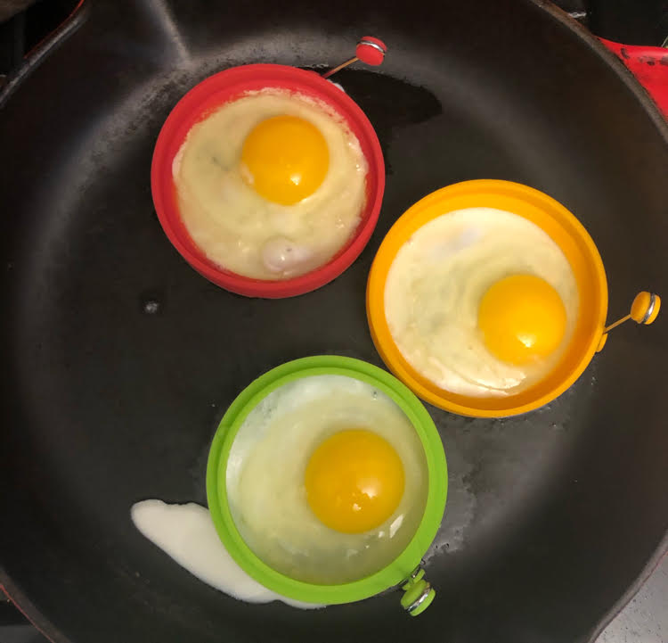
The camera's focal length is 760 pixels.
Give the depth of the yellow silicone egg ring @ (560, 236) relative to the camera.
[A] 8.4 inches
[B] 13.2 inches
[B] 13.2 inches
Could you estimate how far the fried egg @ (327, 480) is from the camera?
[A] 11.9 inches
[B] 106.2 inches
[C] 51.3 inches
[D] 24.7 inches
[A] 11.9 inches
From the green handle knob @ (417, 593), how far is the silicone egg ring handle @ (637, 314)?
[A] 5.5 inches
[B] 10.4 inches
[A] 5.5 inches
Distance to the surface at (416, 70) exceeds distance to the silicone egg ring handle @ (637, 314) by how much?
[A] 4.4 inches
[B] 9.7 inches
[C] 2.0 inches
[C] 2.0 inches
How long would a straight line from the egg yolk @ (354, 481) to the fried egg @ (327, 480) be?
0.4 inches
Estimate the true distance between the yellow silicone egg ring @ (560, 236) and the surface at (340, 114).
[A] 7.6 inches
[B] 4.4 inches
[B] 4.4 inches
